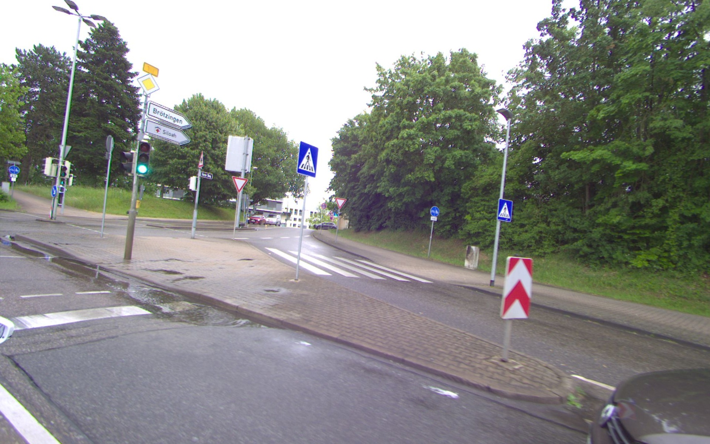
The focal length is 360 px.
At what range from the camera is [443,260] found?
833 inches

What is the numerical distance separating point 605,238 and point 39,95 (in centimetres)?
6240

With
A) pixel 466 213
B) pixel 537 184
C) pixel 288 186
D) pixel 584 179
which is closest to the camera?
pixel 584 179

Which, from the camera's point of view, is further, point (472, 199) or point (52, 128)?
point (52, 128)

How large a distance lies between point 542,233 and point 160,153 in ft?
134

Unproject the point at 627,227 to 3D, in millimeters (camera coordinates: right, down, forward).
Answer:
(11431, -188, 15403)

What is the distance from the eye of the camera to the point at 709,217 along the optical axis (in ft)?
43.7

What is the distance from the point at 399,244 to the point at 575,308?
735 inches

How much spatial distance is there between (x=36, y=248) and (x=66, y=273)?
4.32 m

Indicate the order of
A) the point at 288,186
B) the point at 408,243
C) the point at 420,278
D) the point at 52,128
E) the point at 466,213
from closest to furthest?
the point at 420,278, the point at 466,213, the point at 408,243, the point at 52,128, the point at 288,186

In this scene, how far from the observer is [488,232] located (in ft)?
71.4

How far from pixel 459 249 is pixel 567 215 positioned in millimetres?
7049

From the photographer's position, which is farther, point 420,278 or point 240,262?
point 420,278

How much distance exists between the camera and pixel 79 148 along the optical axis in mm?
39534

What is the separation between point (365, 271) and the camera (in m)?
13.5

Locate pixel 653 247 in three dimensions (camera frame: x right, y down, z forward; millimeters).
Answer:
(12719, 653, 15603)

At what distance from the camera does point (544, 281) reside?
55.5 feet

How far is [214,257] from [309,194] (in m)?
64.4

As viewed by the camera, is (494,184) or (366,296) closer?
(366,296)

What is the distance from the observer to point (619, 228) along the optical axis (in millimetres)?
15897

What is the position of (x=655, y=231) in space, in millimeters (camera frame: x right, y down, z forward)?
(12972, -17, 15824)

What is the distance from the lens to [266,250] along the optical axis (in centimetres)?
1612

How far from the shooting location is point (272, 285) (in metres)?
8.28
